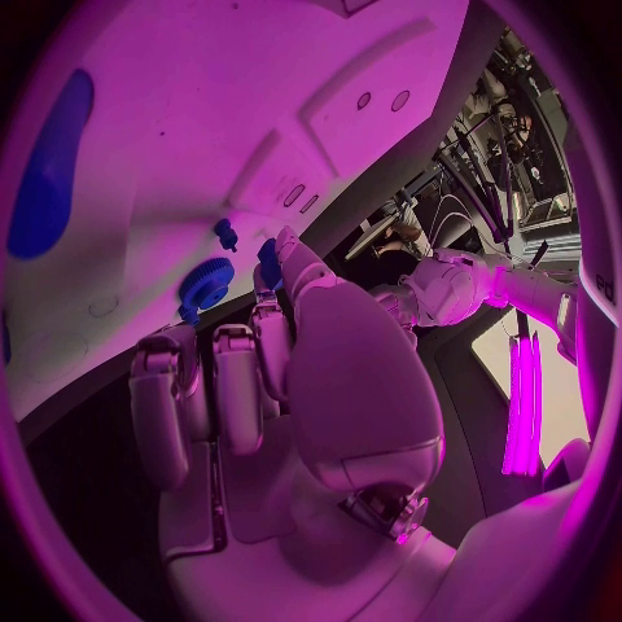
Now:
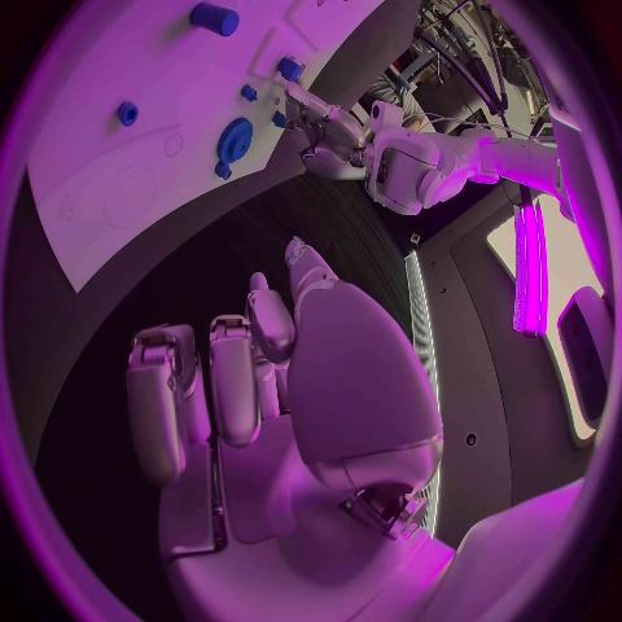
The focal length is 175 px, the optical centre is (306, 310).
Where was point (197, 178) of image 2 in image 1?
[152, 321]
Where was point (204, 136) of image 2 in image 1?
[154, 286]
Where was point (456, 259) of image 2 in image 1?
[440, 368]
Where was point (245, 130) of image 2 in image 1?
[219, 277]
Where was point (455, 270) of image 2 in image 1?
[439, 379]
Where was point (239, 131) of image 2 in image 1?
[209, 279]
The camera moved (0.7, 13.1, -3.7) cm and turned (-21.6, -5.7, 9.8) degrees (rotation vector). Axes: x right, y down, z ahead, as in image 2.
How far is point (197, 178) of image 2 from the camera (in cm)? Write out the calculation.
Same point in image 1: (152, 321)
Lens distortion: too large to triangulate
Depth ≈ 19.3 cm
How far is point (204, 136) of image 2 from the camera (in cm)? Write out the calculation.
Same point in image 1: (154, 286)
Lens distortion: too large to triangulate
Depth ≈ 14.9 cm
